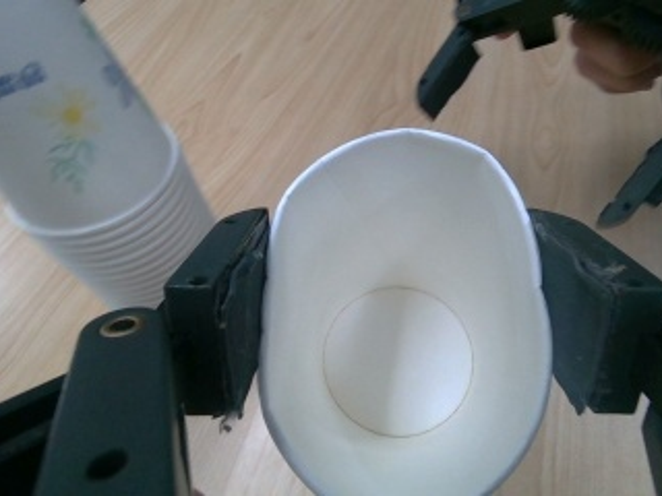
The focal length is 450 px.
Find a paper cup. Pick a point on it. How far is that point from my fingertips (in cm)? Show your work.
Where the fingertips would meet: pixel (408, 256), depth ≈ 11.2 cm
Paper cup: pixel (406, 366), depth ≈ 11.6 cm
Ahead = object depth − fingertip depth = 11.6 − 11.2 = 0.4 cm
Right of the fingertips ≈ 0.0 cm
Down from the fingertips ≈ 2.9 cm
Total distance = √(ahead² + right² + down²) = √(0.4² + 0.0² + 2.9²) = 2.9 cm
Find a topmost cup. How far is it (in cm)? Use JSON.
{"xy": [40, 108], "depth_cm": 14.1}
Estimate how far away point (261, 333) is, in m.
0.09
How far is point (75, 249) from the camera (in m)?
0.18
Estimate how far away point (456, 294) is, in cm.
11.5
